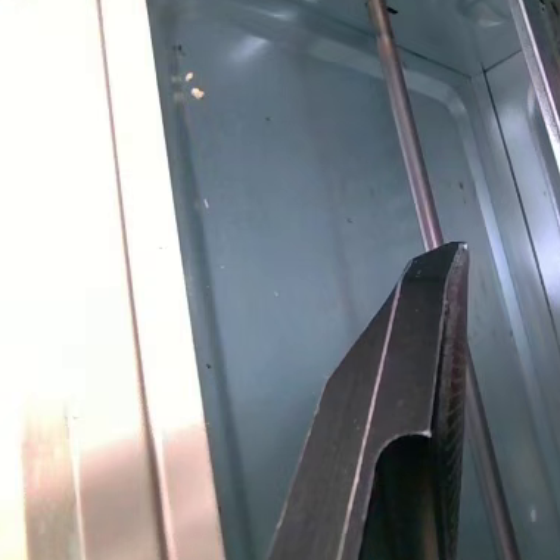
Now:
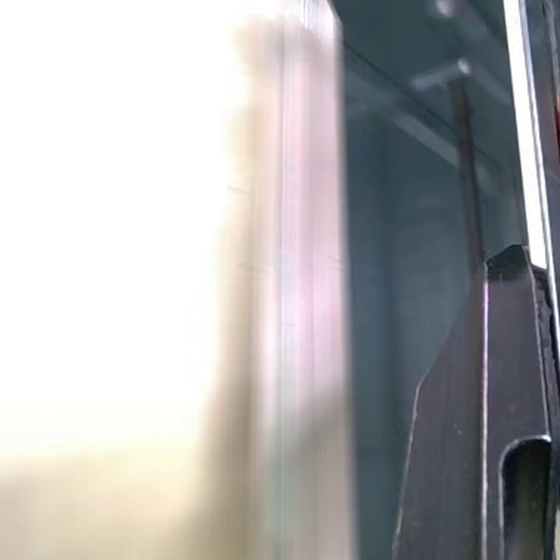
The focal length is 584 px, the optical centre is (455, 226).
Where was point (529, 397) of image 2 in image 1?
on the gripper
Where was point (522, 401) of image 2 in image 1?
on the gripper
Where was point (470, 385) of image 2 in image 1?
on the gripper
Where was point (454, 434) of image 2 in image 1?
on the gripper
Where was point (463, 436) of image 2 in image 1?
on the gripper
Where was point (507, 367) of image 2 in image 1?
on the gripper
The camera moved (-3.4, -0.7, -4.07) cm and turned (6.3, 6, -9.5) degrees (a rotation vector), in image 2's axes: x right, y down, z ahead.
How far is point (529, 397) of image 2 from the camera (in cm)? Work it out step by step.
Match in image 1: it moves with the camera, so can't triangulate
Depth by eye ≈ 6.2 cm
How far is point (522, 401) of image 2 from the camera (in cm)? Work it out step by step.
Match in image 1: it moves with the camera, so can't triangulate
Depth by eye ≈ 6.2 cm
